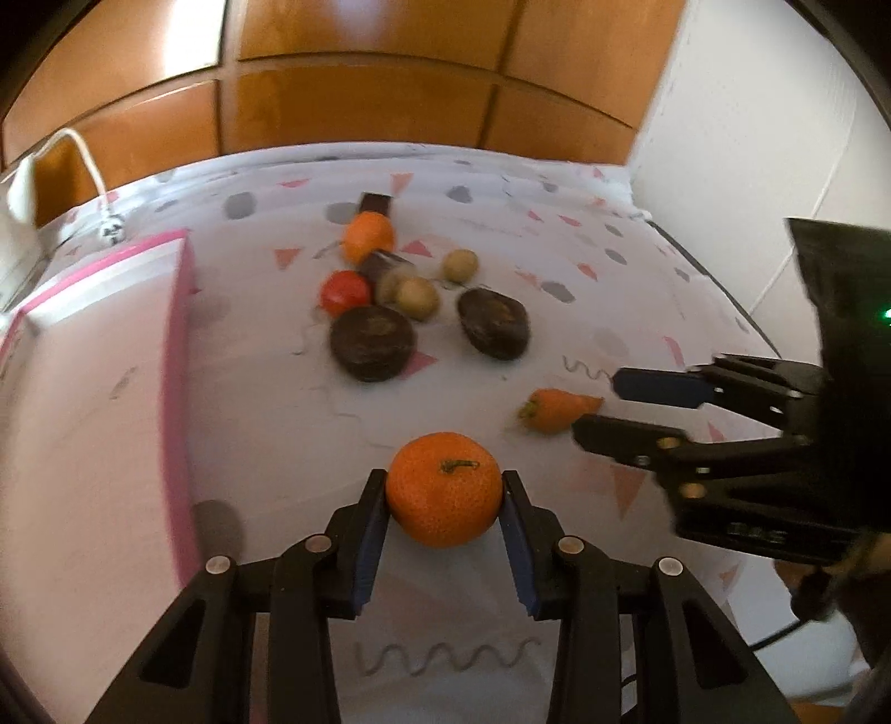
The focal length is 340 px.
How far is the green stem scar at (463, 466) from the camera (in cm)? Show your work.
Real size ≈ 1.2 cm
Edge pixels: (440, 466), (478, 466)
Apparent size = 478 − 440 = 38 px
Distance = focal length × real size ÷ apparent size = 340 × 1.2 ÷ 38 = 10.7 cm
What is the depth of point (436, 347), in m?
0.190
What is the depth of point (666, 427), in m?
0.115
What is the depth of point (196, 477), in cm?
11.3
